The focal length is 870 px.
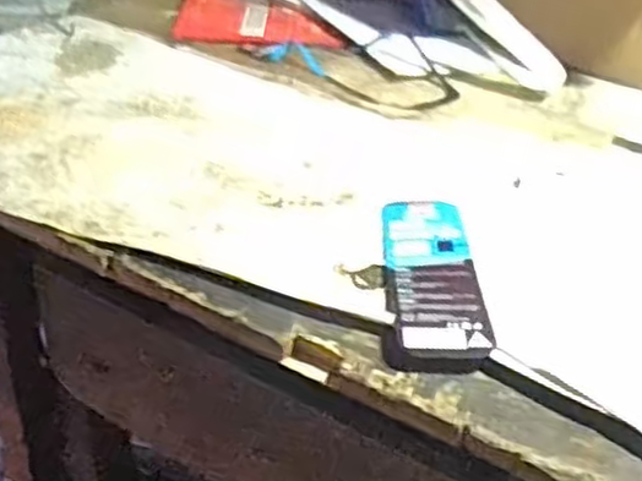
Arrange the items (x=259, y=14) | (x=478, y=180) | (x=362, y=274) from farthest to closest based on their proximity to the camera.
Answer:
(x=259, y=14) > (x=478, y=180) > (x=362, y=274)

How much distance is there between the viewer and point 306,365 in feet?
1.693

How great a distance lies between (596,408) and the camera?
0.463 meters

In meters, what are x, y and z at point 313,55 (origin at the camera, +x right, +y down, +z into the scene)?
(-0.007, -0.175, 0.835)

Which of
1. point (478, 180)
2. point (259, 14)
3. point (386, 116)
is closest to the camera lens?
point (478, 180)

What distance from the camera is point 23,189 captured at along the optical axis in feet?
2.085

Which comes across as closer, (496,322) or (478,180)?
(496,322)

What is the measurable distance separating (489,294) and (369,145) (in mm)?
221

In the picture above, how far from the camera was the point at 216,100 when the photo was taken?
78.6 cm

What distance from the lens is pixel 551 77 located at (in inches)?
31.33

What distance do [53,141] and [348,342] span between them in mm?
320

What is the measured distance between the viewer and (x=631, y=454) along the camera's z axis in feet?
1.456

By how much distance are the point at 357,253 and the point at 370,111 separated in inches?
9.02

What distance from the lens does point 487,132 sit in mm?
746

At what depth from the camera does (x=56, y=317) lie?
69.8 cm

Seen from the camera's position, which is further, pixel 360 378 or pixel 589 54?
pixel 589 54

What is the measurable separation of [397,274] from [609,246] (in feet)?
0.515

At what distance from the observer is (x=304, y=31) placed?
91.8 centimetres

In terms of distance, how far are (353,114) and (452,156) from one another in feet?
0.364

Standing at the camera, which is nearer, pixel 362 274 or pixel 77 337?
pixel 362 274

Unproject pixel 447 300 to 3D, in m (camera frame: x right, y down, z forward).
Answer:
(0.078, 0.037, 0.531)

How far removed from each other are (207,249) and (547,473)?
0.876ft

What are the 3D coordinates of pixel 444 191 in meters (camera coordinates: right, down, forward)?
(0.093, -0.037, 0.655)
